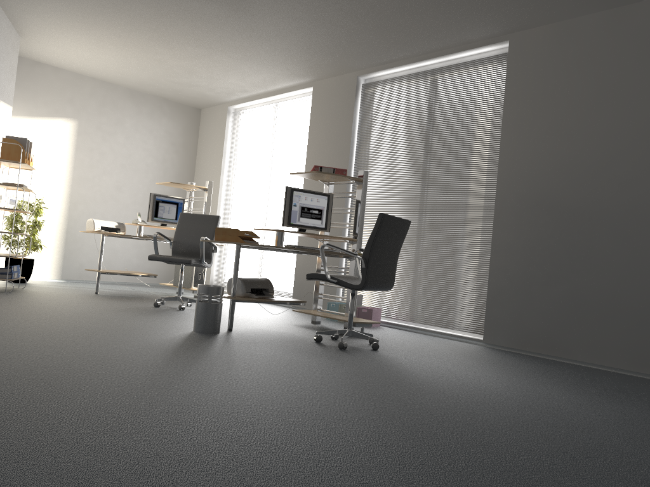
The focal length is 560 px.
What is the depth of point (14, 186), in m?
6.249
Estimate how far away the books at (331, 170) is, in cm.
549.4
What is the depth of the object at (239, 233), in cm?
483.7
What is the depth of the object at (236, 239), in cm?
483.5
